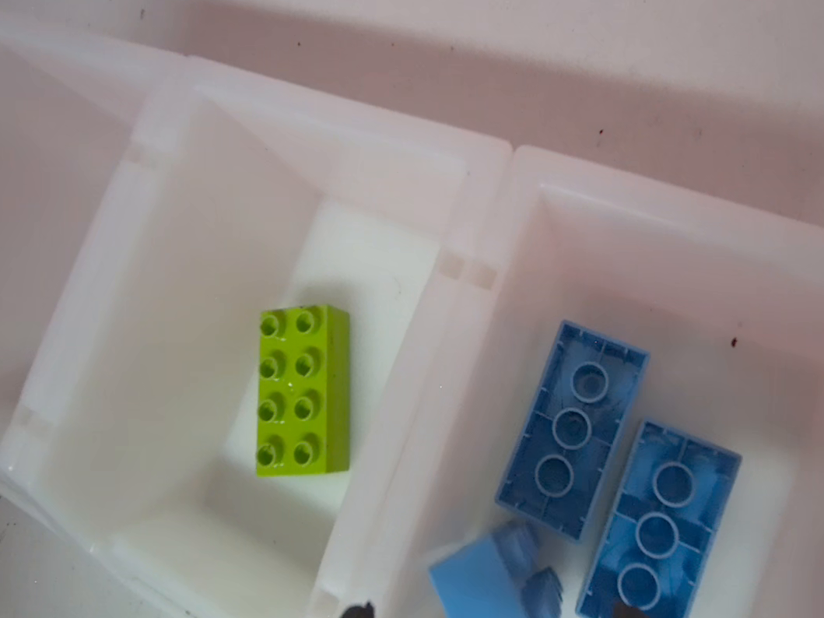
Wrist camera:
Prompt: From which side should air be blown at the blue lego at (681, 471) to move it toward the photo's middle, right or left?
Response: Right.

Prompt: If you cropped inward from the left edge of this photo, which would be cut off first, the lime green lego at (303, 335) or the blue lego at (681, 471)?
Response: The lime green lego.

